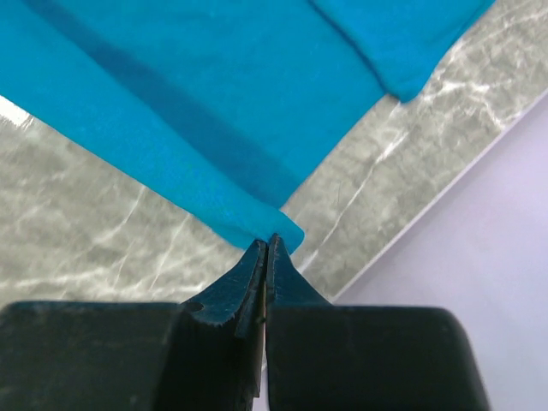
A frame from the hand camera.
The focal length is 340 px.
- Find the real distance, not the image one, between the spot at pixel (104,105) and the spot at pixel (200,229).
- Roughly 95 millimetres in a straight line.
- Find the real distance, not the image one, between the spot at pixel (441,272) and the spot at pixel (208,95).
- Roughly 234 millimetres in a straight line.
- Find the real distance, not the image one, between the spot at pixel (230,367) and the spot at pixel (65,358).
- Roughly 31 millimetres in a straight line.
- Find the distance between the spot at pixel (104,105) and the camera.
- I'd say 177 millimetres.
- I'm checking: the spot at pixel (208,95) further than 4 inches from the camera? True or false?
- true
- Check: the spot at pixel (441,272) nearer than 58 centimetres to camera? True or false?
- true
